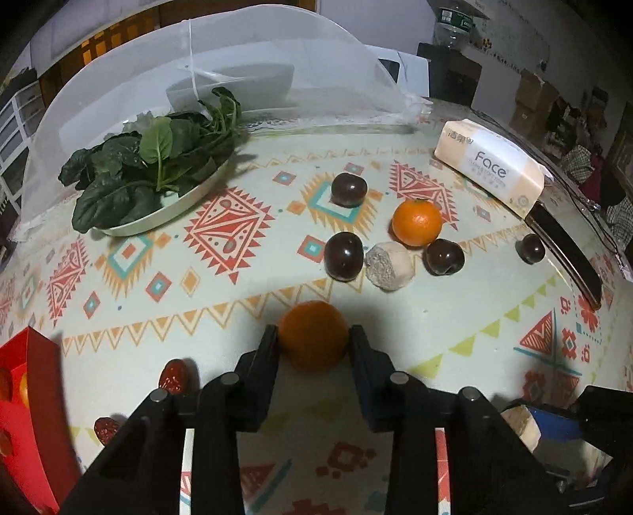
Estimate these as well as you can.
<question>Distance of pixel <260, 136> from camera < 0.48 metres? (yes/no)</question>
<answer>yes</answer>
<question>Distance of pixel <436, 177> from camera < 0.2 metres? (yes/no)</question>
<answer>no</answer>
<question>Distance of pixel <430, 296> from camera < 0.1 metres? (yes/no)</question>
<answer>no</answer>
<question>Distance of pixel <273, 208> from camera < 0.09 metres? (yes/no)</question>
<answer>no</answer>
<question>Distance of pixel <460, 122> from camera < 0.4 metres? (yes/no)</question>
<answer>yes</answer>
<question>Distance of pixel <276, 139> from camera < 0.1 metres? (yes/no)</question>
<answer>no</answer>
